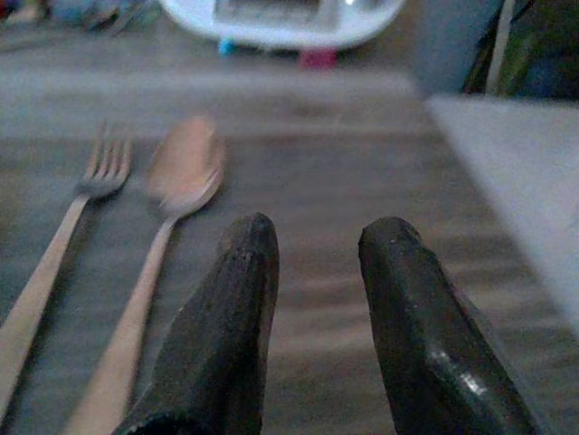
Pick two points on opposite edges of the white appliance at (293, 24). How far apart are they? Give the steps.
True size ≈ 20.2 cm
Edges: (180, 24), (387, 24)
Apparent size = 387 - 180 = 207 px
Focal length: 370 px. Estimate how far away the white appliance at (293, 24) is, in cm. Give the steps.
Distance = focal length × true size / apparent size = 370 × 20.2 / 207 = 36.1 cm
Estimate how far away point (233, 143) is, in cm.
23.6
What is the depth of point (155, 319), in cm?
13.6
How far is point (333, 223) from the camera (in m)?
0.186
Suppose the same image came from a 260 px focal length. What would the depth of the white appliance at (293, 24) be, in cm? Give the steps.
Distance = focal length × true size / apparent size = 260 × 20.2 / 207 = 25.4 cm
